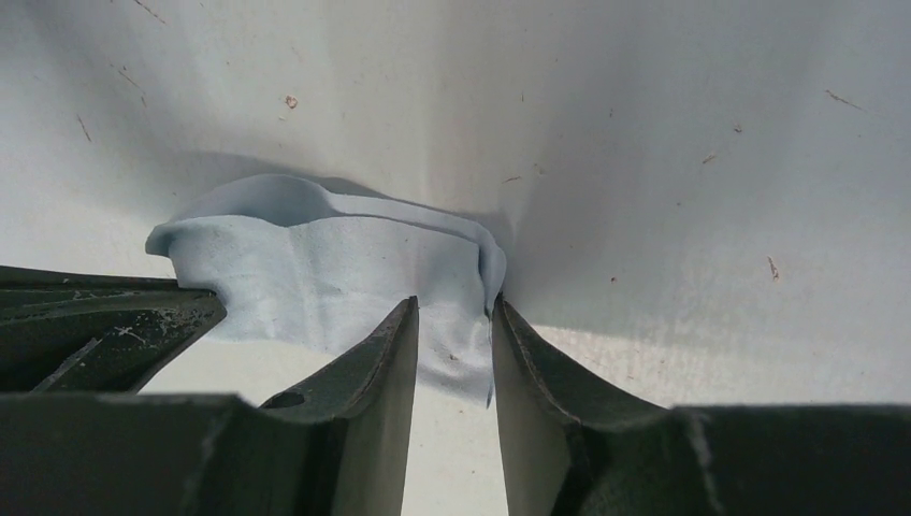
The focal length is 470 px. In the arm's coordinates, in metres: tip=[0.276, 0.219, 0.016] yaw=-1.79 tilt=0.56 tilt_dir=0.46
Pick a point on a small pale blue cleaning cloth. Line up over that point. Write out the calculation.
Small pale blue cleaning cloth: at (312, 257)
Going straight down, the gripper lands at: (455, 308)
Gap right in the picture ≈ -0.050 m
Gap up in the picture ≈ 0.012 m
Picture right, in the arm's axes = (cos(yaw), sin(yaw)) = (cos(-1.79), sin(-1.79)) = (-0.217, -0.976)
Picture up, in the arm's axes = (-sin(yaw), cos(yaw)) = (0.976, -0.217)
Move = gap right × picture right + gap up × picture up = -0.050 × (-0.217, -0.976) + 0.012 × (0.976, -0.217) = (0.023, 0.046) m
Goal = tip + move = (0.276, 0.219) + (0.023, 0.046) = (0.299, 0.265) m
Distance to move = √(0.023² + 0.046²) = 0.051 m
Lined up to begin with (within 0.02 m)? 0.051 ≥ 0.02, so no
